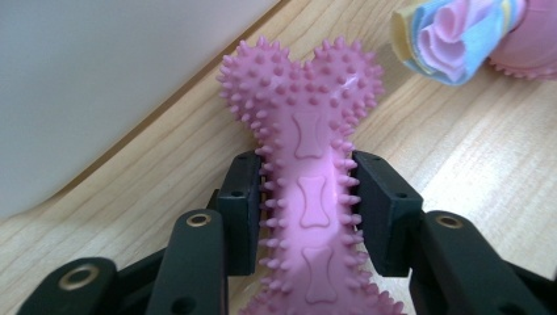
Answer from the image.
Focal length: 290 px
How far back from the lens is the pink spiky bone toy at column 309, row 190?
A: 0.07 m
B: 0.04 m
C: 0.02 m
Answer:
A: 0.07 m
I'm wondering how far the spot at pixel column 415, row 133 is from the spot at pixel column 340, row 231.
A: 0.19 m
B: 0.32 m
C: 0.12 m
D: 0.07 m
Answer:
D: 0.07 m
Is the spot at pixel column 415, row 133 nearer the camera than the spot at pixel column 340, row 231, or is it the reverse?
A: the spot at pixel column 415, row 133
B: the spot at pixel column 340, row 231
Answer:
B: the spot at pixel column 340, row 231
